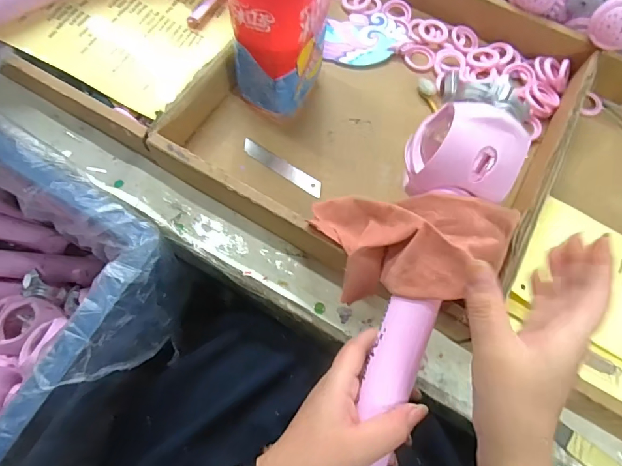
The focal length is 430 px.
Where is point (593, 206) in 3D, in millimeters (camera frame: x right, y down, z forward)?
(304, -29, 462)

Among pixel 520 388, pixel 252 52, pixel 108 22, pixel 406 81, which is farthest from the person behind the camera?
pixel 406 81

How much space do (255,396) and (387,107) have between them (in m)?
0.341

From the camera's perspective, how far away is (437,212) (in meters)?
0.318

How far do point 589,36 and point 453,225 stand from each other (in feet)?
1.093

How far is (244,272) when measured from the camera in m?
0.412

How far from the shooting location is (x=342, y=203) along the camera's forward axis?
0.376 meters

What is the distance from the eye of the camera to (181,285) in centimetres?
53.0

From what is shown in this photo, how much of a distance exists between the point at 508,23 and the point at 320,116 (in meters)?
0.258

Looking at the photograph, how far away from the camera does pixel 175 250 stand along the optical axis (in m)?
0.445

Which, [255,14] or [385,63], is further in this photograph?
[385,63]

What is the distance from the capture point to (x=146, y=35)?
45.7 cm

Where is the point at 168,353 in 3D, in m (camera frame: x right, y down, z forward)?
(-0.158, 0.133, 0.480)

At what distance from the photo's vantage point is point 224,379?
0.440 m

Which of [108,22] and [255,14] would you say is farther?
[108,22]

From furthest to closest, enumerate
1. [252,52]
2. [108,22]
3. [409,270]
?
1. [108,22]
2. [252,52]
3. [409,270]

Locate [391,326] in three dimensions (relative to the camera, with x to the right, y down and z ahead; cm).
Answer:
(6.0, 6.9, 32.0)

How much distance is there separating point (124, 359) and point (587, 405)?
40.0cm

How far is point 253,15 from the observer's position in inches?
14.01

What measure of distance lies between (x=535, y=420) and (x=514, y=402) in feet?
0.047

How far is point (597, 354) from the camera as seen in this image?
0.398 m

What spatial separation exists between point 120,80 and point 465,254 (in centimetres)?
37.2

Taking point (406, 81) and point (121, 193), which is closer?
point (121, 193)
